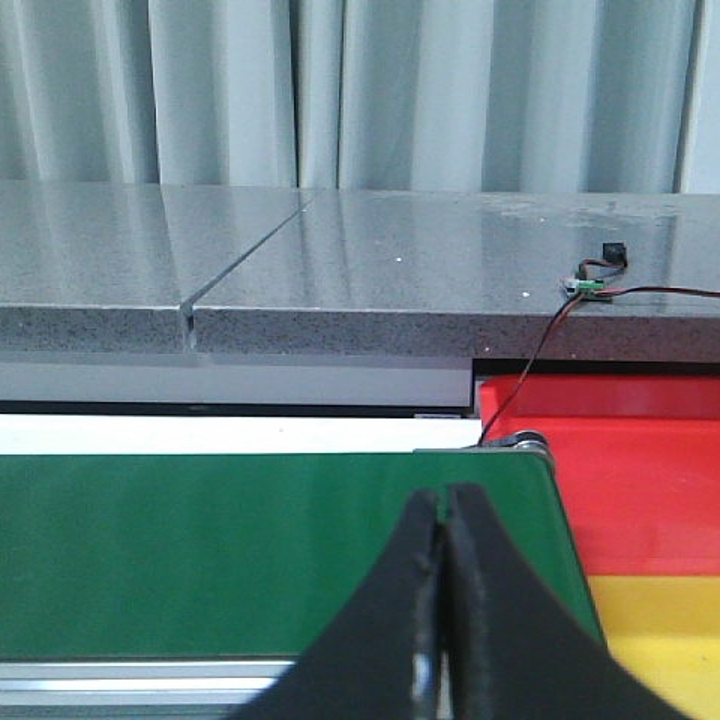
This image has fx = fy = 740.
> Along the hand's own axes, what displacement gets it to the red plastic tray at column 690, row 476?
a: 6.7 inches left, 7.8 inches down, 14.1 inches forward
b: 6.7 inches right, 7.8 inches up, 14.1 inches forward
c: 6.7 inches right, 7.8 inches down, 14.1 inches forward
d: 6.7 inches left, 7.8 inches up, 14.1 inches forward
c
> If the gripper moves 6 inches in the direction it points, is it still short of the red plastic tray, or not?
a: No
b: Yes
b
